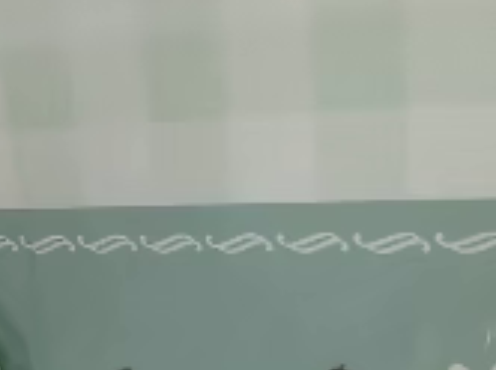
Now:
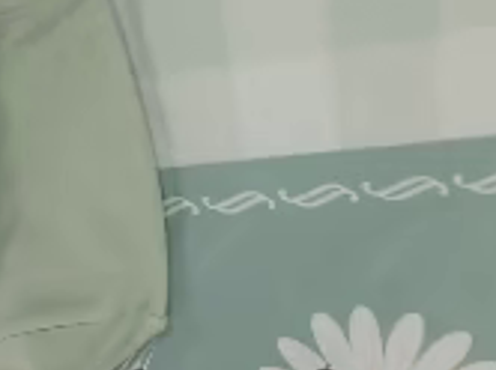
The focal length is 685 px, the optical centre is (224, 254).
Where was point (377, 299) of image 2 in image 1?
out of view
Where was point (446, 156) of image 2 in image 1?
out of view
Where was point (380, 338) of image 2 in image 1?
out of view
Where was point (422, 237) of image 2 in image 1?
out of view
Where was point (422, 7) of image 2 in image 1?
out of view
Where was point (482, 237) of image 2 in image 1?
out of view
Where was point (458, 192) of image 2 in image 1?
out of view
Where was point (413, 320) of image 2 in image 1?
out of view
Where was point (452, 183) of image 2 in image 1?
out of view
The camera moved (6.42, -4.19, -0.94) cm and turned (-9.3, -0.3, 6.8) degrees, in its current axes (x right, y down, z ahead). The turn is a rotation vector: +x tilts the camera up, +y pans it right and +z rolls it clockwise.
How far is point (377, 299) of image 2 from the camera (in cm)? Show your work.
In image 1: out of view, so can't triangulate
Depth ~ 31.5 cm
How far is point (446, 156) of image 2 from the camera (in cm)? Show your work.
In image 1: out of view, so can't triangulate
Depth ~ 28.0 cm
